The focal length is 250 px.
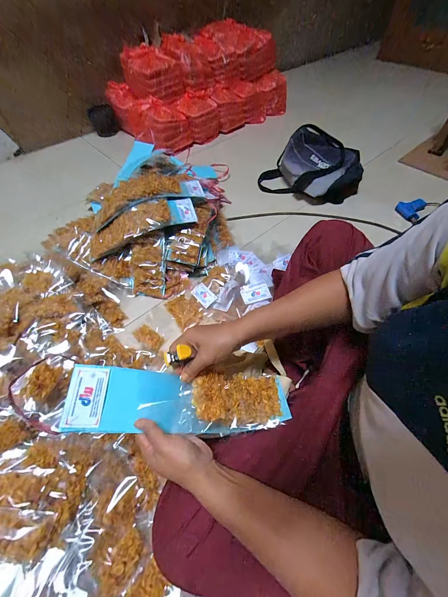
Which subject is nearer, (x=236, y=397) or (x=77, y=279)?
(x=236, y=397)

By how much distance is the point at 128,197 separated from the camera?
61.7cm

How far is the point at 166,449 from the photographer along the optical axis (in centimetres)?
29.2

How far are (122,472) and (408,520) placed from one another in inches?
16.04

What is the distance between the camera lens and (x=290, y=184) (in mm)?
964

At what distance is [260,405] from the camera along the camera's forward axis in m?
0.383

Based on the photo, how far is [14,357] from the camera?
17.96 inches

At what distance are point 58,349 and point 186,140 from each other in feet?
3.275

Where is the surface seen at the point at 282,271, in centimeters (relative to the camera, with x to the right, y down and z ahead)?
(15.0, -7.0, 63.6)

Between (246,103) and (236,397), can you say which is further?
(246,103)

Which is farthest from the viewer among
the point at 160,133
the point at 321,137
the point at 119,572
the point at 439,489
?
the point at 160,133

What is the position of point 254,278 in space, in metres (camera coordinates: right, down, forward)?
(0.079, -0.052, 0.650)

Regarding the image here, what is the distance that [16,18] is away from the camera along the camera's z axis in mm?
831

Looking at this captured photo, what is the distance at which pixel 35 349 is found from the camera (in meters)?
0.477

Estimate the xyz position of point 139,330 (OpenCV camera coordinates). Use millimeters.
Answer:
(-205, 78, 604)

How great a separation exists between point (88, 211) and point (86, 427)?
82.2 cm

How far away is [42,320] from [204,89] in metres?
1.128

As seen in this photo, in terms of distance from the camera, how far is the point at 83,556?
351 millimetres

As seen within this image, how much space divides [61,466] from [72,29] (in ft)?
4.961

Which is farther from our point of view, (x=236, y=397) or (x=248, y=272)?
(x=248, y=272)

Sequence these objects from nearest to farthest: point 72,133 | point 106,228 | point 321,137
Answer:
point 106,228
point 321,137
point 72,133

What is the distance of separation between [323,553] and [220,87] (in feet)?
4.780

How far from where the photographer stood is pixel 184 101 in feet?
3.439
